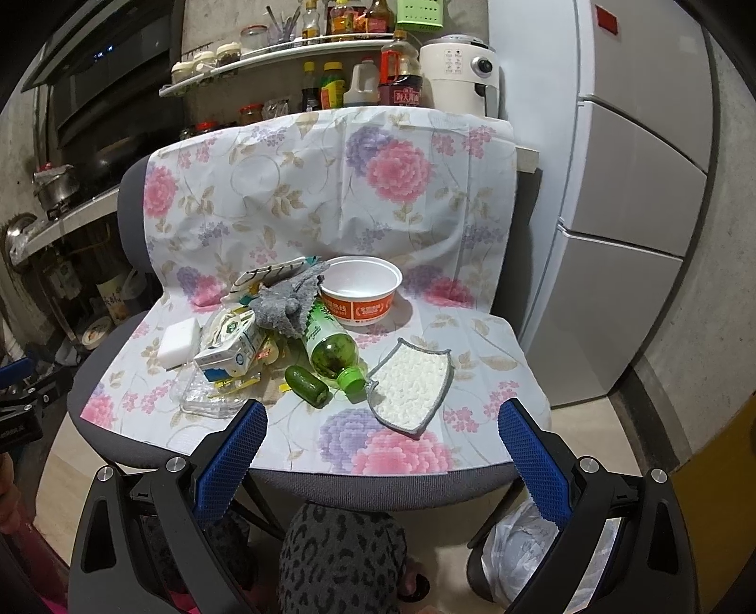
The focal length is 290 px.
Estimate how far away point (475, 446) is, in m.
0.301
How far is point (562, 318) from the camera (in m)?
0.581
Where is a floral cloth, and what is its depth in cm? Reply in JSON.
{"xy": [416, 188], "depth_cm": 46.0}
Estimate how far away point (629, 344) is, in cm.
66.1
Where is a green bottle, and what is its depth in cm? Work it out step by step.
Pixel: (331, 350)
Edges: (312, 367), (350, 335)
Size in the image = √((350 − 312)² + (367 − 335)²) = 50 px
True size ≈ 6.5 cm
Depth = focal length × true size / size in the image = 290 × 6.5 / 50 = 37.7 cm
